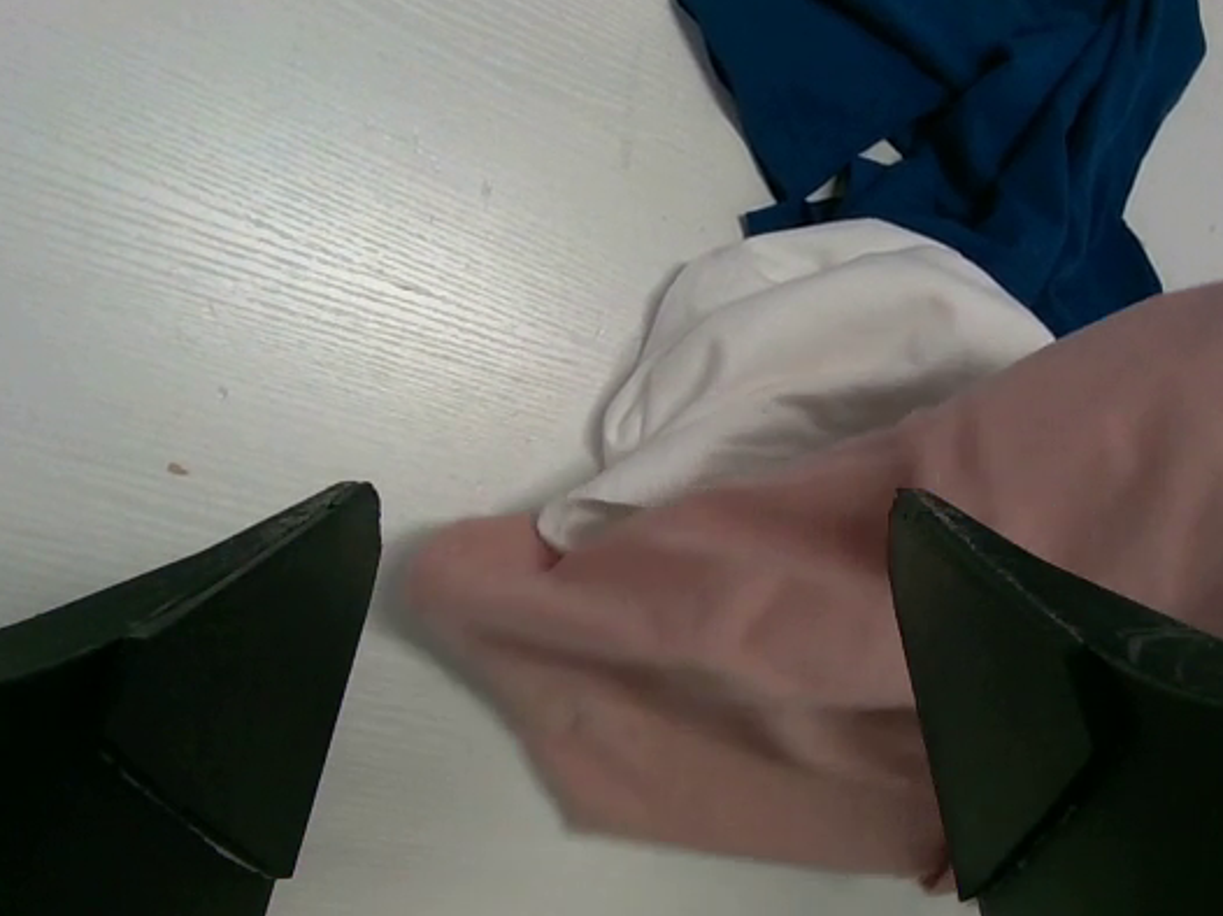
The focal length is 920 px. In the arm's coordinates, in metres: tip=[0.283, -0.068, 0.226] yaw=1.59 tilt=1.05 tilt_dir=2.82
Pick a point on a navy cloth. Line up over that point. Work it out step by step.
Navy cloth: at (1021, 75)
Going straight down, the gripper lands at: (359, 488)
Offset right in the picture ≈ 0.298 m
Offset up in the picture ≈ 0.201 m
Picture right, in the arm's axes = (cos(yaw), sin(yaw)) = (cos(1.59), sin(1.59)) = (-0.019, 1.000)
Picture up, in the arm's axes = (-sin(yaw), cos(yaw)) = (-1.000, -0.019)
Move = offset right × picture right + offset up × picture up = 0.298 × (-0.019, 1.000) + 0.201 × (-1.000, -0.019) = (-0.207, 0.294) m
New position = tip + move = (0.283, -0.068) + (-0.207, 0.294) = (0.076, 0.226) m
Length of the move = √((-0.207)² + 0.294²) = 0.360 m
Lined up to begin with (within 0.02 m)? 0.360 ≥ 0.02, so no
